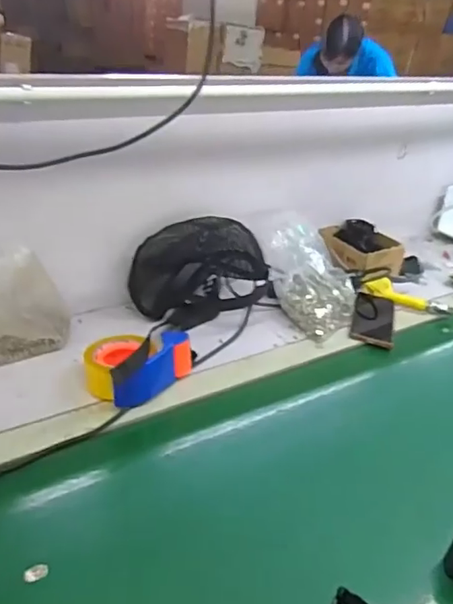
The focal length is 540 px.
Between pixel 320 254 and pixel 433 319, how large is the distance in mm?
260

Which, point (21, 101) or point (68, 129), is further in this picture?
point (68, 129)

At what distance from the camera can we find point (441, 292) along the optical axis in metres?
1.174

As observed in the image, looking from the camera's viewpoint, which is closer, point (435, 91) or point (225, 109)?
point (225, 109)

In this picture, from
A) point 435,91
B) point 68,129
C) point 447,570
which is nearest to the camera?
point 447,570

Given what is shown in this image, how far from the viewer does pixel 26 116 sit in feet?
2.448

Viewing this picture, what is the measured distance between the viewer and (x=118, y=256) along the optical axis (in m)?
1.007

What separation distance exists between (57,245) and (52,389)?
26.2 cm

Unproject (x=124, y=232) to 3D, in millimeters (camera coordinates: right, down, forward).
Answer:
(-194, -133, 1006)

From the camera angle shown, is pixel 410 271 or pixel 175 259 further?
pixel 410 271

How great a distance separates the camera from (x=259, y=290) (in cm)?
101.2

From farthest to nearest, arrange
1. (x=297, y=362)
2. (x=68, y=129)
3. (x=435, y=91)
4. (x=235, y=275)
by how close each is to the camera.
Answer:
(x=435, y=91) > (x=235, y=275) > (x=297, y=362) > (x=68, y=129)

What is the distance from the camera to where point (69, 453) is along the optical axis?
2.249 ft

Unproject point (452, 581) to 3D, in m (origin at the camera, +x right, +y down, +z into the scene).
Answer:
(0.242, 0.299, 0.606)

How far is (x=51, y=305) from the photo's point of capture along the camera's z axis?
0.815 m

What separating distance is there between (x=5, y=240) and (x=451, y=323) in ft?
2.768

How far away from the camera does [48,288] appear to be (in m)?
0.804

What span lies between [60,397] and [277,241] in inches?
17.68

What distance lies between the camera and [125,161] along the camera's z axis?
3.198 ft

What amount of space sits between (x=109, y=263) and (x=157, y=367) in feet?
1.043

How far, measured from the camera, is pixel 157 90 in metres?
0.834

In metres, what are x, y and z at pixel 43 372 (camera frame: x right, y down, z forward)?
(-0.283, 0.109, 0.822)

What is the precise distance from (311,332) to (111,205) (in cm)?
43.4
